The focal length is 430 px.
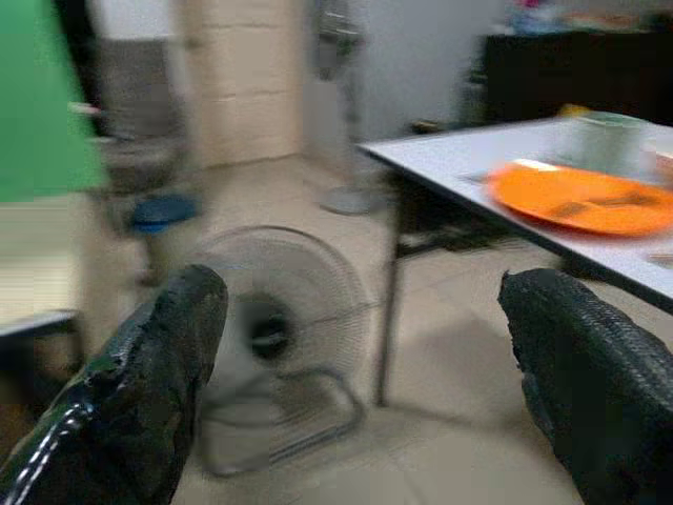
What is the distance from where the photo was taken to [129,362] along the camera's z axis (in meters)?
0.065

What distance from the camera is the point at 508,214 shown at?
532mm

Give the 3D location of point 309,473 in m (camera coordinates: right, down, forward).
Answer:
(-0.052, 0.461, 0.881)

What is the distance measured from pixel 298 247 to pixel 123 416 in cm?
86.6

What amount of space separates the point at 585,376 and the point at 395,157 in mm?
694

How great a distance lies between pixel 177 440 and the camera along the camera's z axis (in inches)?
2.70

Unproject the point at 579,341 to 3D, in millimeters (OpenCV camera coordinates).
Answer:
(40, 15, 70)

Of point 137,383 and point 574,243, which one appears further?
point 574,243

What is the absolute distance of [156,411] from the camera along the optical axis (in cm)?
6.6

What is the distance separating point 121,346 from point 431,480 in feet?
3.089

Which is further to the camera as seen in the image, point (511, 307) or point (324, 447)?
point (324, 447)

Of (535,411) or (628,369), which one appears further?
(535,411)

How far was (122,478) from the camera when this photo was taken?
0.061m

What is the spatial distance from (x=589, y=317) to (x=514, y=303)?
0.023 m

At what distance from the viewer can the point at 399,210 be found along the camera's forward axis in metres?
0.805

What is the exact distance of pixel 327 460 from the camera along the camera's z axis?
905 millimetres

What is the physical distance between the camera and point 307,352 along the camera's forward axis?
3.379 feet
